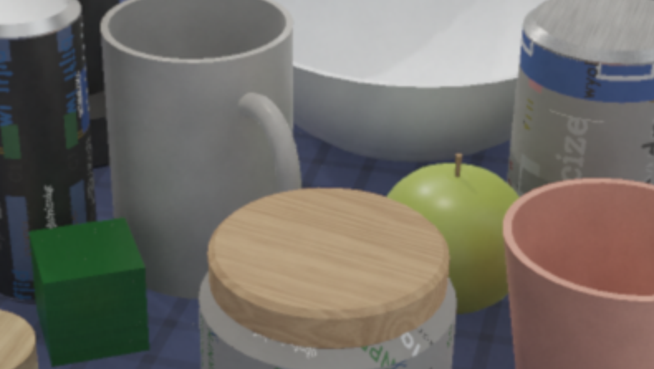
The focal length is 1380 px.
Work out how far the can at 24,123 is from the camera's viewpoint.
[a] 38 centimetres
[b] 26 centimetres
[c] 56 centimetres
[c]
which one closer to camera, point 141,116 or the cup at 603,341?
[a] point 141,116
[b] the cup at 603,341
[b]
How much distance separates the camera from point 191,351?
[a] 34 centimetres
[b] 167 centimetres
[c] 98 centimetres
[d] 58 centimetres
[d]
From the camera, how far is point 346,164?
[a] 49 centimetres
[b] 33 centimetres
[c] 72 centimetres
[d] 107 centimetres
[c]
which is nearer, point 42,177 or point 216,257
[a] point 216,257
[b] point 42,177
[a]
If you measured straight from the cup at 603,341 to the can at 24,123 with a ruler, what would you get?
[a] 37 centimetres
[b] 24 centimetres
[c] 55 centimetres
[b]
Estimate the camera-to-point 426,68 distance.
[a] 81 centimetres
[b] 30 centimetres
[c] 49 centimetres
[a]
